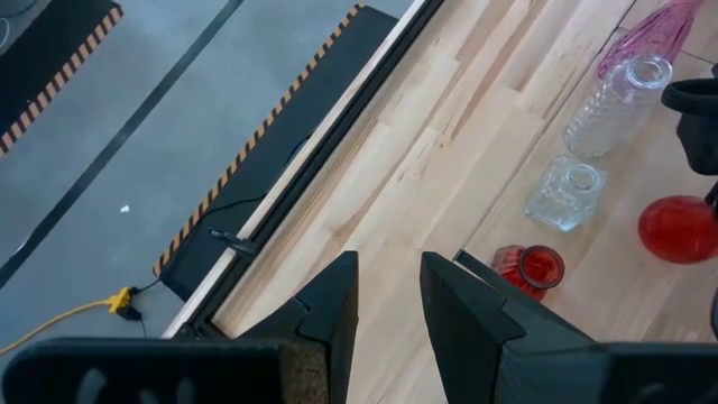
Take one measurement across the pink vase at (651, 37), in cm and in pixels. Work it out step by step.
Physical size ≈ 5.1 cm
Edge pixels: (640, 23), (669, 60)
Apparent size = √((669 − 640)² + (60 − 23)²) = 47 px
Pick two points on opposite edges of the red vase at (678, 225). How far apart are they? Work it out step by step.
Physical size ≈ 6.6 cm
Edge pixels: (678, 195), (678, 263)
Apparent size = 263 − 195 = 68 px
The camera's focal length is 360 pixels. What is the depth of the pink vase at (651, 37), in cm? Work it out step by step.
Depth = focal length × physical size / apparent size = 360 × 5.1 / 47 = 39.1 cm
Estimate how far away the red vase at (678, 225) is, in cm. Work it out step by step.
Depth = focal length × physical size / apparent size = 360 × 6.6 / 68 = 34.9 cm
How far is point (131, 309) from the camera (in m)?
1.430
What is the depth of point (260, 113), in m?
1.629
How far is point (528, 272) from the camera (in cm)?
34.2
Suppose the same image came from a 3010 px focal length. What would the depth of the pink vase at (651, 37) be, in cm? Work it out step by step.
Depth = focal length × physical size / apparent size = 3010 × 5.1 / 47 = 326.6 cm
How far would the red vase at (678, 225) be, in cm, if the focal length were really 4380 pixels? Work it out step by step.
Depth = focal length × physical size / apparent size = 4380 × 6.6 / 68 = 425.1 cm
